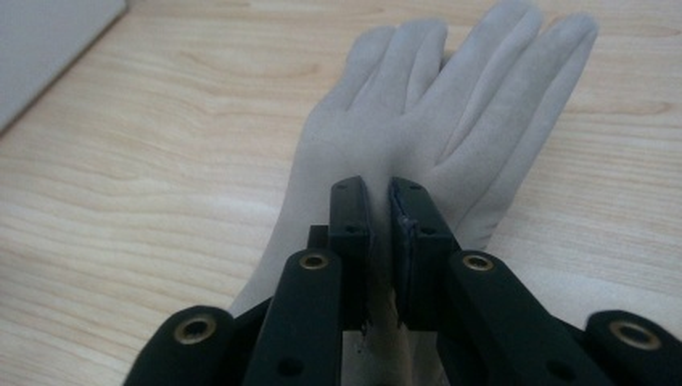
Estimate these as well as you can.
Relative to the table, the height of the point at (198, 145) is 0.00 meters.
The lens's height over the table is 0.14 meters.
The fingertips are 0.04 meters off the table.
